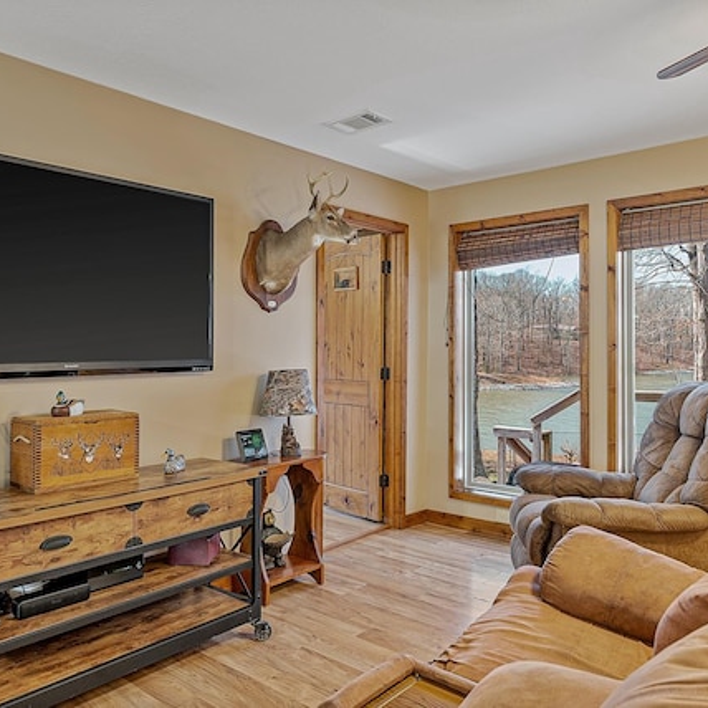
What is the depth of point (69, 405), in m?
2.732
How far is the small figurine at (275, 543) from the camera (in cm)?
359.4
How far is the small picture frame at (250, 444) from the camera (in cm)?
350.0
